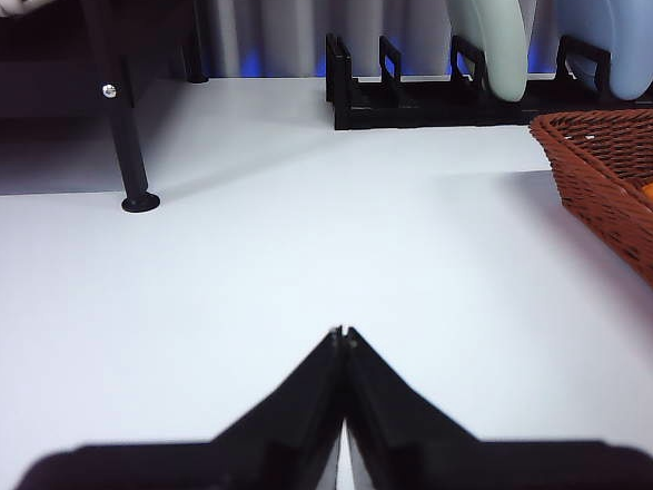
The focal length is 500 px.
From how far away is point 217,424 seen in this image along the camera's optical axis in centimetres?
23.7

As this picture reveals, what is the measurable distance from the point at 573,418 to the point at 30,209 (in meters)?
0.402

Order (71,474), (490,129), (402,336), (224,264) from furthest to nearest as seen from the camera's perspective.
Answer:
(490,129) > (224,264) > (402,336) > (71,474)

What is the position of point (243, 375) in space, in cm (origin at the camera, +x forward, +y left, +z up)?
(26.2, 4.3, -6.7)

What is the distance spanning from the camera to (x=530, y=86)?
0.637 metres

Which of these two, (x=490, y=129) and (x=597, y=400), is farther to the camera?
(x=490, y=129)

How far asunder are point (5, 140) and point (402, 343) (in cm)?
47.0

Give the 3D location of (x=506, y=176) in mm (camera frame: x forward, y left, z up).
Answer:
(463, -167, 63)

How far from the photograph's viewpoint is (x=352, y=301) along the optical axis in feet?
1.021

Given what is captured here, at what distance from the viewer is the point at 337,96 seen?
546 millimetres

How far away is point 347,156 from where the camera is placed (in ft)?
1.636

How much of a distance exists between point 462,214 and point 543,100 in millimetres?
280

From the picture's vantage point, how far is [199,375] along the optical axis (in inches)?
10.31

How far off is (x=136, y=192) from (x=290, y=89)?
0.354 meters

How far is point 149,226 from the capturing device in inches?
15.13

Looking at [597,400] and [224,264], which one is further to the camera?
[224,264]

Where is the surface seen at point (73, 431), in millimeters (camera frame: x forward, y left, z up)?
(235, 115, -85)

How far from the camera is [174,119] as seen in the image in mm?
583

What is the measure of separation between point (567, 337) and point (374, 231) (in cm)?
15.4

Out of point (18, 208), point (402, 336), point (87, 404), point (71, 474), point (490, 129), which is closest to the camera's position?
point (71, 474)

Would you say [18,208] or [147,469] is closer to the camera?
[147,469]

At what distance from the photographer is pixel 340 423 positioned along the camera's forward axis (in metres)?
0.117

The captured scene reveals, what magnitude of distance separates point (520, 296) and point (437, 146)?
0.248 metres
